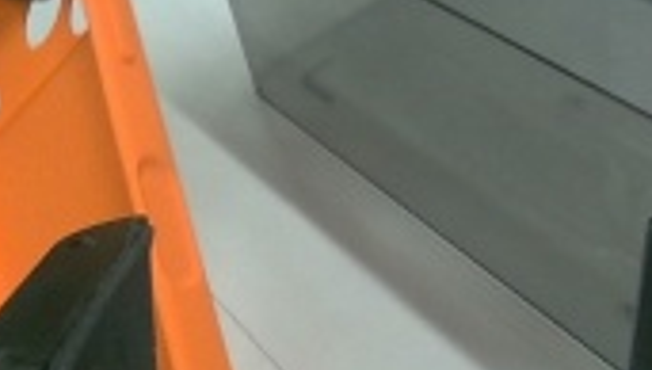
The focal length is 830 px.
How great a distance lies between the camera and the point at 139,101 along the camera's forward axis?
0.153 metres

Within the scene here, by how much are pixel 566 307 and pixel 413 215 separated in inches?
2.74

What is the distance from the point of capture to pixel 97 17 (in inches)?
6.21

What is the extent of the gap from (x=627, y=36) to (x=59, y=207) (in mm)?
247

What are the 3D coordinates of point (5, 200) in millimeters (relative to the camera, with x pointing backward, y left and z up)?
(-199, 77, -4)

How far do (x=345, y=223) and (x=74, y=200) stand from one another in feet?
0.430

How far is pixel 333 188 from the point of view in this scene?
1.013 feet

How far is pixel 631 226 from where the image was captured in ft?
0.637

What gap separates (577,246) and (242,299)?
11.5 centimetres

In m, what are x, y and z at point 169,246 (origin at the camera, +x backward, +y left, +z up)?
(-0.141, 0.027, -0.011)

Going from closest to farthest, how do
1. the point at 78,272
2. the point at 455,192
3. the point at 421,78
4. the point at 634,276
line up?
1. the point at 78,272
2. the point at 634,276
3. the point at 421,78
4. the point at 455,192

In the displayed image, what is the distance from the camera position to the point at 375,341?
0.853ft

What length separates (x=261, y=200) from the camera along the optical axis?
0.310m

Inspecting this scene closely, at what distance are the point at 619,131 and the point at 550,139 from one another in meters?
0.024

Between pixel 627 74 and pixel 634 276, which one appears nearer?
pixel 634 276

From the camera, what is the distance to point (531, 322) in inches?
10.05

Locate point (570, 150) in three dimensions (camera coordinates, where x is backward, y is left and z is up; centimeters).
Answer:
(-19.6, -5.7, 0.8)

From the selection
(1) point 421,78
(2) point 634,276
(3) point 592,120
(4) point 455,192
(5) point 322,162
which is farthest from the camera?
(5) point 322,162

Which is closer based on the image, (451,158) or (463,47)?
(463,47)

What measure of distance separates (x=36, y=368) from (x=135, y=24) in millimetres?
110

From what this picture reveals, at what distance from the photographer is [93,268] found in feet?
0.270

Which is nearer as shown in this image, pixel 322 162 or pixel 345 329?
pixel 345 329

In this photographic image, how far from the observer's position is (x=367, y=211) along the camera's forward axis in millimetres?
298
